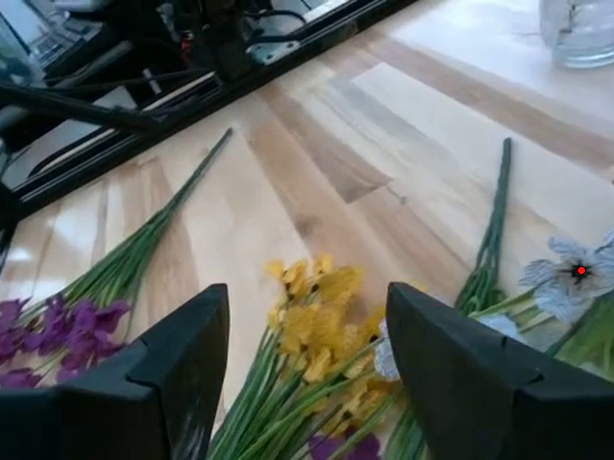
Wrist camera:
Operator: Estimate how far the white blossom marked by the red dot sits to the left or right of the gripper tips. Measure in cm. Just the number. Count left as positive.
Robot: -9.5
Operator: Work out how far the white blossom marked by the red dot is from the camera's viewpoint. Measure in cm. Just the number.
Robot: 13.9
